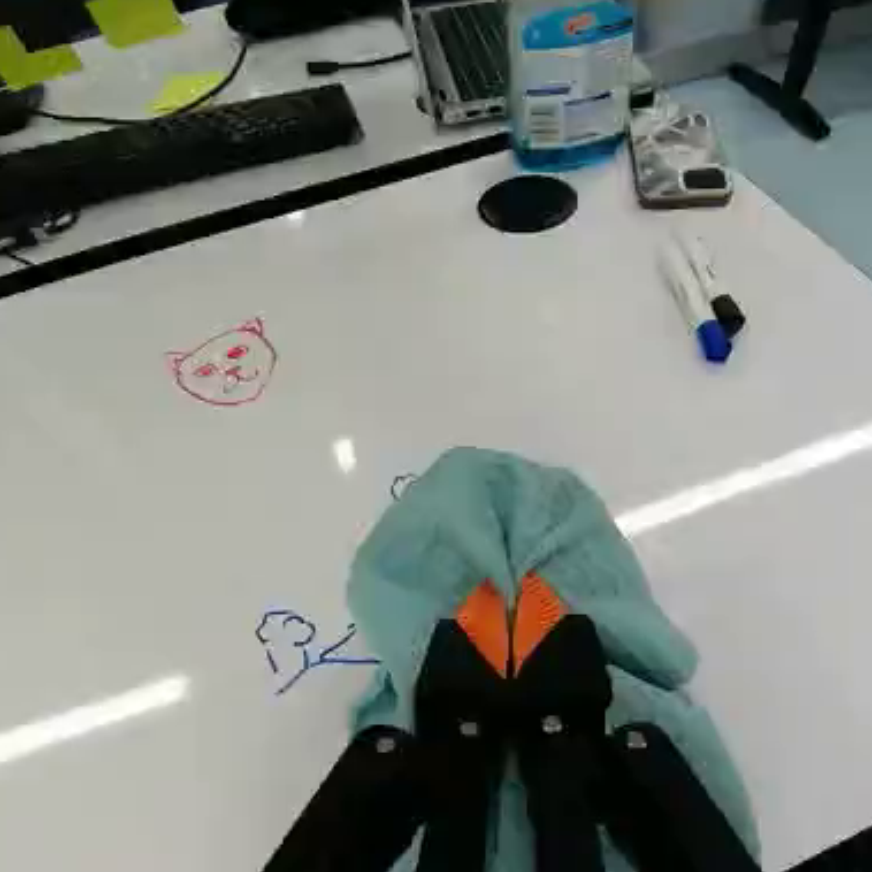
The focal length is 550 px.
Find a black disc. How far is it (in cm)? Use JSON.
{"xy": [528, 203], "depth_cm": 49.3}
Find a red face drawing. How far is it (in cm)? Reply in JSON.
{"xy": [226, 371], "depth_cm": 41.1}
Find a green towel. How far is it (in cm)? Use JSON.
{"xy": [431, 541], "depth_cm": 17.6}
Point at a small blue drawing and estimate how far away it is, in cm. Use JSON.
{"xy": [288, 636], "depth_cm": 29.8}
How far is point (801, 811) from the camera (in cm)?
23.8
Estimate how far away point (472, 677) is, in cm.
13.5
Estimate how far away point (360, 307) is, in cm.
43.9
